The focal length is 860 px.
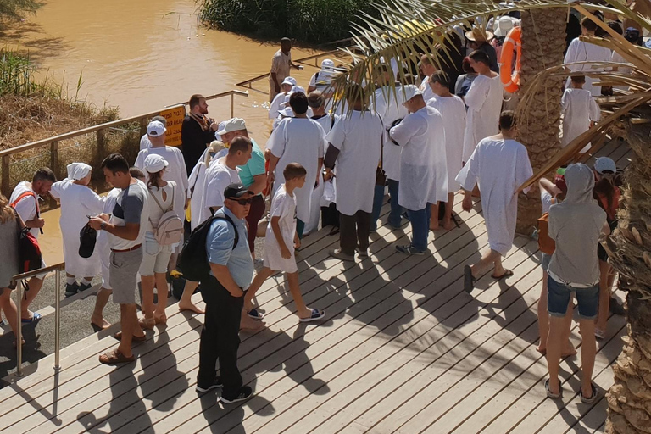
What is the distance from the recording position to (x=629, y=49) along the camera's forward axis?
15.0 ft

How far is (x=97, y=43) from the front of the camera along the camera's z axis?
2395cm

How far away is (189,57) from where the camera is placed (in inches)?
922

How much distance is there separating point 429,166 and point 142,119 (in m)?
6.52

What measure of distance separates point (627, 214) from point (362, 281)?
319 cm

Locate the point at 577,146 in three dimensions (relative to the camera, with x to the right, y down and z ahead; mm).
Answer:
(1448, -407, 4949)

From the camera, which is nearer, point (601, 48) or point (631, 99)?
point (631, 99)

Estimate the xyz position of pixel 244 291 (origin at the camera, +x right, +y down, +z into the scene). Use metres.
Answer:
(-0.53, 0.49, 5.66)

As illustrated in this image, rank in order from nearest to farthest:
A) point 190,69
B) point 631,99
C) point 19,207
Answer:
point 631,99 → point 19,207 → point 190,69

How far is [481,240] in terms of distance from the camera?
8.26 metres

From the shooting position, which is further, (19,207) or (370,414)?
(19,207)

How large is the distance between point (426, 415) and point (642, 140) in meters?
2.33

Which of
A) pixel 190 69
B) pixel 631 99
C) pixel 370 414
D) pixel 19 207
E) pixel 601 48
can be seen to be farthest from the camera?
pixel 190 69

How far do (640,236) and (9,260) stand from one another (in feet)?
14.9

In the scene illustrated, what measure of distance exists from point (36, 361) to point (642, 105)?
177 inches

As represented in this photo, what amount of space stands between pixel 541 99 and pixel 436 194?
151 centimetres

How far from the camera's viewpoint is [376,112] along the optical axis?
772 cm

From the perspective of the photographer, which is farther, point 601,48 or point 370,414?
point 601,48

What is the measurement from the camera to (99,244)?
6871 mm

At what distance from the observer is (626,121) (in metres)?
4.65

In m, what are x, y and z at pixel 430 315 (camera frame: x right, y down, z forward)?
(0.85, 0.80, 6.96)

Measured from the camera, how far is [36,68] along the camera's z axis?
21.0 meters

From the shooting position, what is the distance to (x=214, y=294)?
555cm
